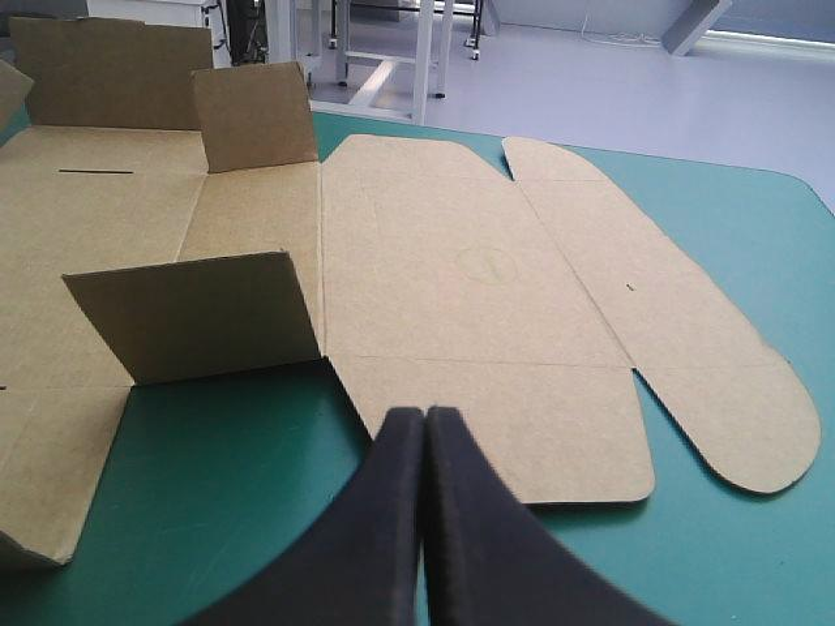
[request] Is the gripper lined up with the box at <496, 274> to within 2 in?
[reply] no
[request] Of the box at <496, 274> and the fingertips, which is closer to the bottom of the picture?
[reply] The fingertips are nearer the bottom of the picture than the box at <496, 274>.
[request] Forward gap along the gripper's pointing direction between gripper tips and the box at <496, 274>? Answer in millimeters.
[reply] The box at <496, 274> is 327 mm ahead.
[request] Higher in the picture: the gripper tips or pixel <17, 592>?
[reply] In the picture, the gripper tips appear higher than pixel <17, 592>.
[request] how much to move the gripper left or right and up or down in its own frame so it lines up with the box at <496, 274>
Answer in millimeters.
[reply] Shift 55 mm to the right and 83 mm down.
